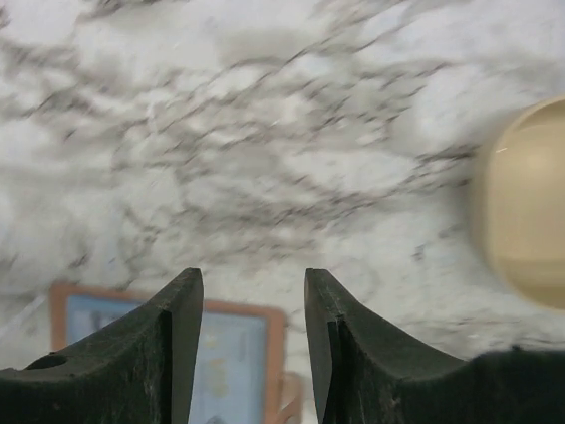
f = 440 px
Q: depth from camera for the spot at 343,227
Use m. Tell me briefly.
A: The spot at 343,227 appears at a camera distance of 0.258 m.
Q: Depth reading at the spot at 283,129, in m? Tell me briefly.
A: The distance between the lens and the spot at 283,129 is 0.256 m.
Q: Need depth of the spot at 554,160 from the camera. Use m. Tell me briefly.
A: The range from the camera to the spot at 554,160 is 0.235 m.
